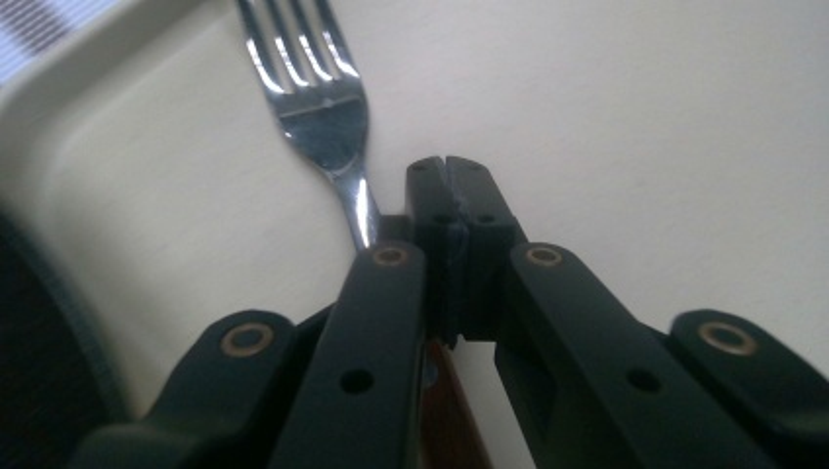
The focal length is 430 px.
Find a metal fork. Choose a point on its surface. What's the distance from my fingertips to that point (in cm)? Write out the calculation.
Where the fingertips would meet: at (433, 216), depth ≈ 10.8 cm
Metal fork: at (323, 118), depth ≈ 11.1 cm
Ahead = object depth - fingertip depth = 11.1 - 10.8 = 0.3 cm
Right of the fingertips ≈ -2.9 cm
Down from the fingertips ≈ -2.6 cm
Total distance = √(ahead² + right² + down²) = √(0.3² + (-2.9)² + (-2.6)²) = 3.9 cm
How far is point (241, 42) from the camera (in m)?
0.113
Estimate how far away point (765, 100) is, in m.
0.130
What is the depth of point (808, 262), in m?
0.124
